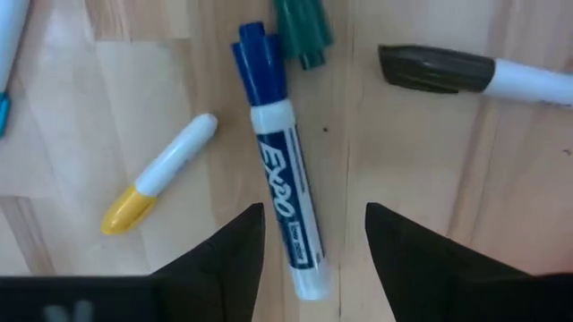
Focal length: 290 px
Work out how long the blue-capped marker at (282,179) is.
about 11.9 centimeters
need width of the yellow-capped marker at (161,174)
about 1.3 centimeters
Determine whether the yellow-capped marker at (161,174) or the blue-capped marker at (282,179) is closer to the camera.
the blue-capped marker
